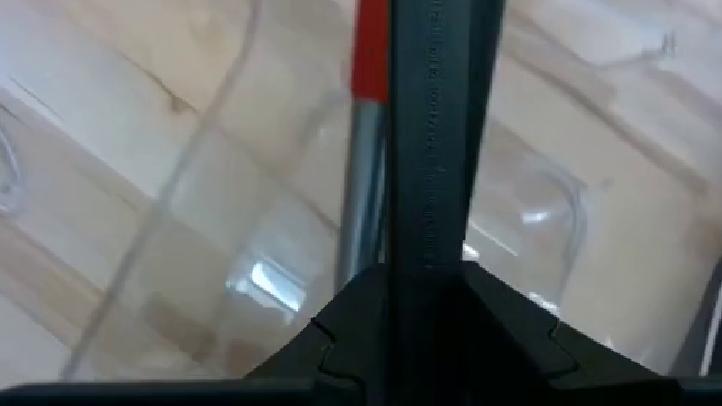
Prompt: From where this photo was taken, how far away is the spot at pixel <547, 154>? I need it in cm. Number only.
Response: 23.2

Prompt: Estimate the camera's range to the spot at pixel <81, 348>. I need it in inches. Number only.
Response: 8.2

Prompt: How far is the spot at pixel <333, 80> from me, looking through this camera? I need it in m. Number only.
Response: 0.235

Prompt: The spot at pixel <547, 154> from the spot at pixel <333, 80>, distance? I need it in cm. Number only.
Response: 11.6

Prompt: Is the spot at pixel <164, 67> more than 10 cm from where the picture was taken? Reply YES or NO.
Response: YES

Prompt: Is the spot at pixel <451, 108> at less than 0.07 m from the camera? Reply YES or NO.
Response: NO

